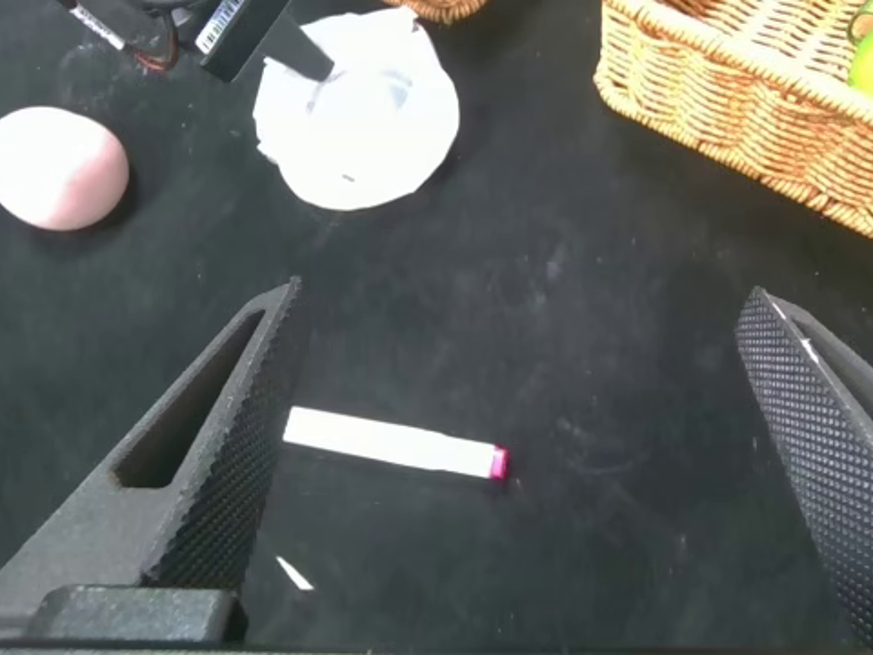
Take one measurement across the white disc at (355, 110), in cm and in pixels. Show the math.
Real size ≈ 10.5 cm
Edges: (255, 128), (456, 93)
Apparent size = √((456 − 255)² + (128 − 93)²) = 204 px
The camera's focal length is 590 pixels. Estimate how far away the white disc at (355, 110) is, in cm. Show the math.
Depth = focal length × real size ÷ apparent size = 590 × 10.5 ÷ 204 = 30.4 cm
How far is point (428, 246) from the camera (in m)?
0.295
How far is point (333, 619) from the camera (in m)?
0.249
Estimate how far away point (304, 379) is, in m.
0.287
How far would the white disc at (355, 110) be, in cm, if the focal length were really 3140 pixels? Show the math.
Depth = focal length × real size ÷ apparent size = 3140 × 10.5 ÷ 204 = 161.6 cm
